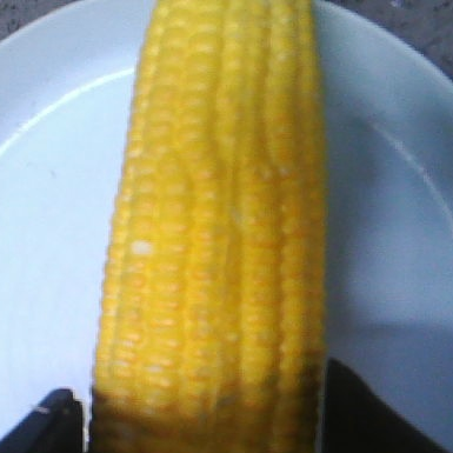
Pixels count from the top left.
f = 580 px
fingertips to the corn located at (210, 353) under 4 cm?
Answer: Yep.
